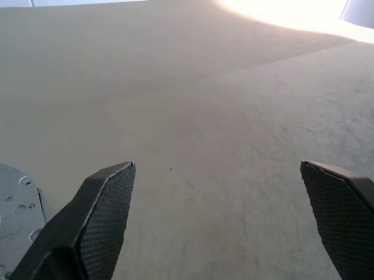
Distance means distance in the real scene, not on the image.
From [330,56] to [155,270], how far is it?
426 millimetres

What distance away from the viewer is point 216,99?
277 millimetres

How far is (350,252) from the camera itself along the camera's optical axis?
70mm

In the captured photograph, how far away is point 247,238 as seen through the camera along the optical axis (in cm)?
14.1

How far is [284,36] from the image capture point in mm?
479

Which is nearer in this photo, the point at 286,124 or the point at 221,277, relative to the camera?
the point at 221,277

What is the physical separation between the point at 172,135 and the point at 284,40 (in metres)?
0.35

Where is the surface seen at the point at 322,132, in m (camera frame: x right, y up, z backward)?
(0.124, 0.007, -0.228)

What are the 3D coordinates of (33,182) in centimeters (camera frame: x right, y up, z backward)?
(-9.9, -2.7, -16.1)

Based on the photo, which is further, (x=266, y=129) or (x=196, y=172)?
(x=266, y=129)

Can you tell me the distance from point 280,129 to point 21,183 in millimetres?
207

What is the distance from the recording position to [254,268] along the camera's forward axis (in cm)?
12.8

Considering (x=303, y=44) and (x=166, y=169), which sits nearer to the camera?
(x=166, y=169)

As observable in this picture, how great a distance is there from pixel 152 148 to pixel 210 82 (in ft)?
0.47

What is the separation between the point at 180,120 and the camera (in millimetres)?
241

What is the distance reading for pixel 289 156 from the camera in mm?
198

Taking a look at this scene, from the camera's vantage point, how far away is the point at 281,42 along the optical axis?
450 millimetres
